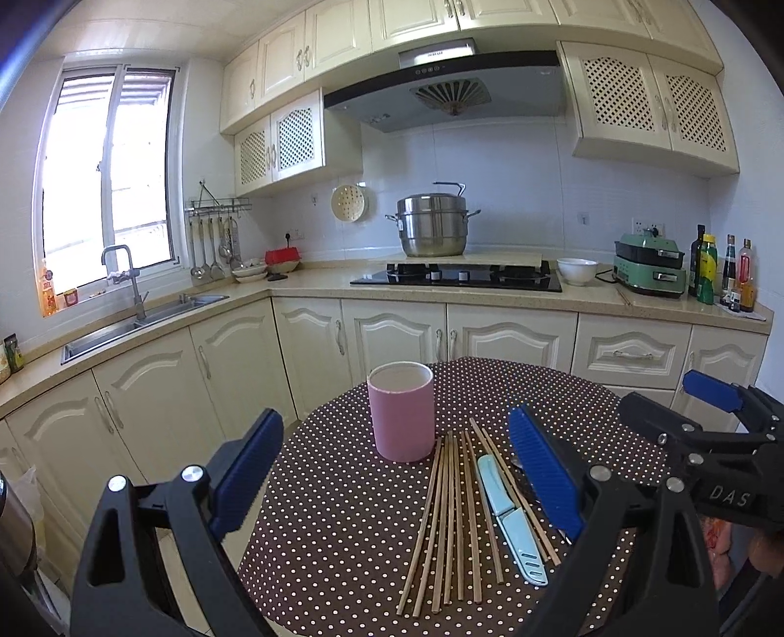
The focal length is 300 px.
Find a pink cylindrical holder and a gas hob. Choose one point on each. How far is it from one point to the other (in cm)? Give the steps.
Pink cylindrical holder: at (402, 412), depth ≈ 30.9 cm
Gas hob: at (461, 277), depth ≈ 92.4 cm
Gap across the image ≈ 31.9 cm
Depth gap = 92.4 - 30.9 = 61.5 cm
Distance = sqrt(gap across the image^2 + depth gap^2) = sqrt(31.9^2 + 61.5^2) = 69.3 cm
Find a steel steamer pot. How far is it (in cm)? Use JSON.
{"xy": [434, 221], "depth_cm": 95.8}
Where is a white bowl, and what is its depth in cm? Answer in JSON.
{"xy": [577, 270], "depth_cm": 80.8}
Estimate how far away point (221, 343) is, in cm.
97.1
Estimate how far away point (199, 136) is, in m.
1.120
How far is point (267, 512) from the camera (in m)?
0.243
